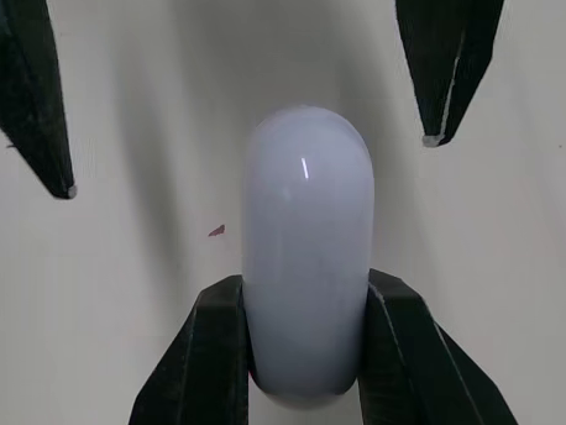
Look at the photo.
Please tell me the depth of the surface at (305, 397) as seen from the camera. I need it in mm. Around 76mm
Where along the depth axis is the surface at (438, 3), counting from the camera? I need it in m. Around 0.094m
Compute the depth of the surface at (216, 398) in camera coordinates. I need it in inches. Around 2.4in
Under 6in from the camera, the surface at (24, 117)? Yes
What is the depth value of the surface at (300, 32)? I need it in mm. Around 200mm
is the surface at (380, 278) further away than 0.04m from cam Yes
